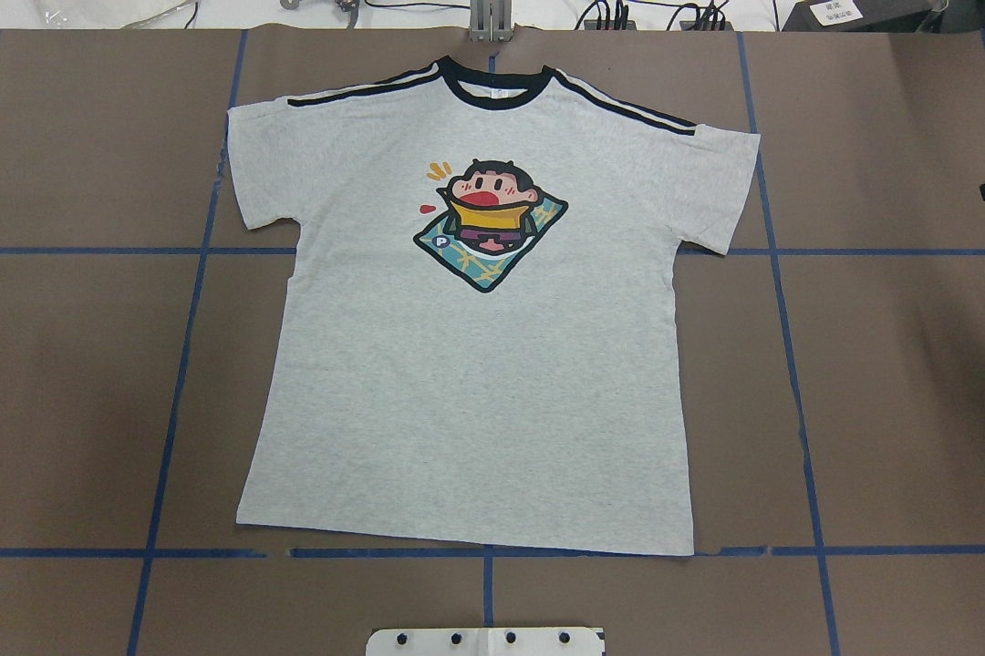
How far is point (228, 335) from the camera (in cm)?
85.3
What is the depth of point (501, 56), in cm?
101.9
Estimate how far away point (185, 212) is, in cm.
92.2
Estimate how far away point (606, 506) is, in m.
0.78
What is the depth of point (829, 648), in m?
0.73
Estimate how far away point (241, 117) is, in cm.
96.3
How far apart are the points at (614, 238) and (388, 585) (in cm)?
54.1
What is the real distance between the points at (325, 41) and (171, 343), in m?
0.54
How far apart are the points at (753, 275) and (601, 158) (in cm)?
27.8
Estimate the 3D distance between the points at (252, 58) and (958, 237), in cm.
109.5
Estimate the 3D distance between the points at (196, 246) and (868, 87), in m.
1.06
